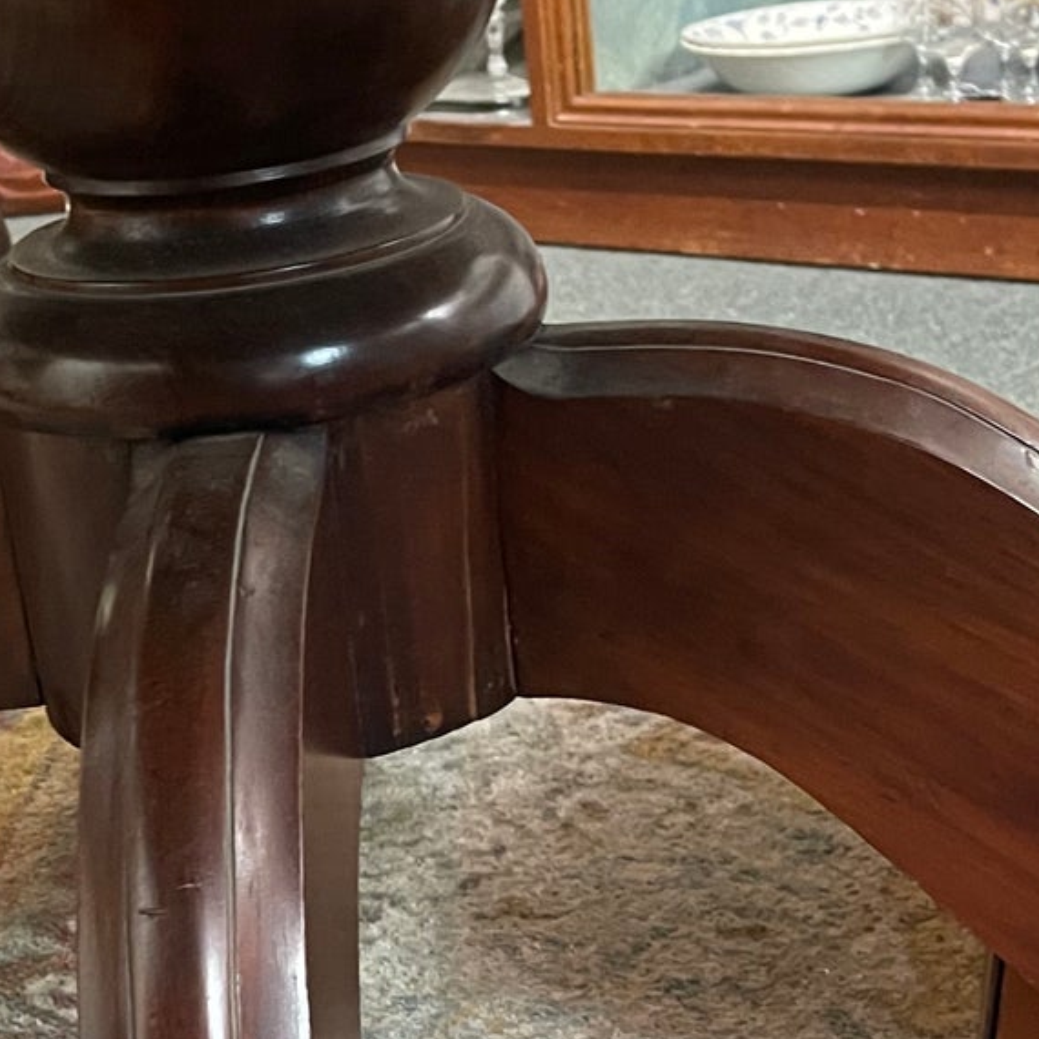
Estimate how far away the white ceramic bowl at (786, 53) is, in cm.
210.4
